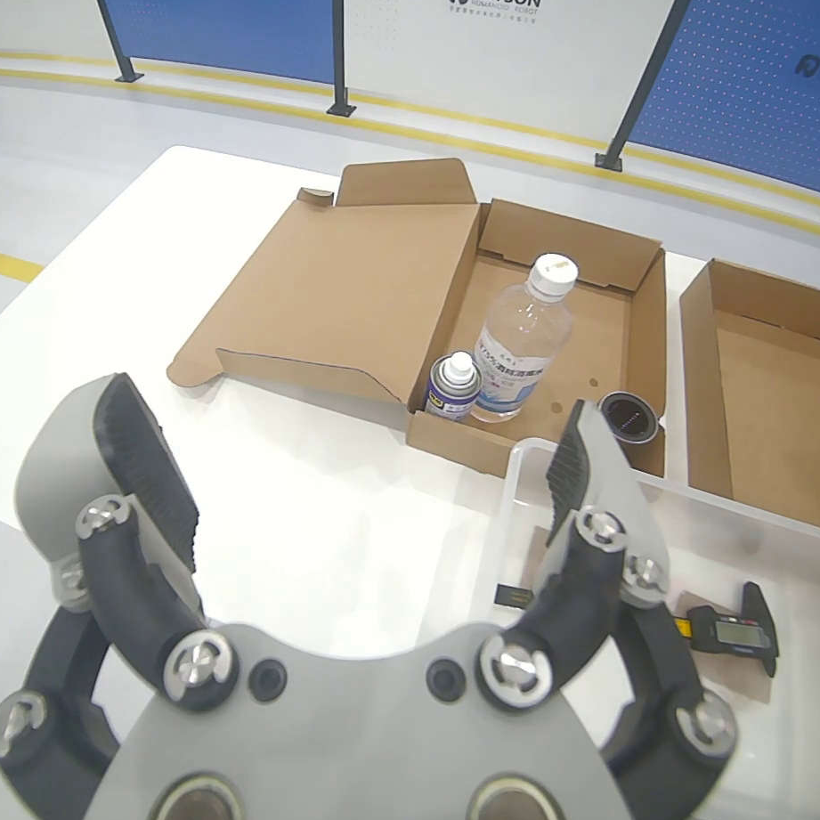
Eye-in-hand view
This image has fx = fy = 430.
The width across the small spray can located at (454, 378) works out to 4.1 centimeters.
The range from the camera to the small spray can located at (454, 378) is 33.9 centimeters.
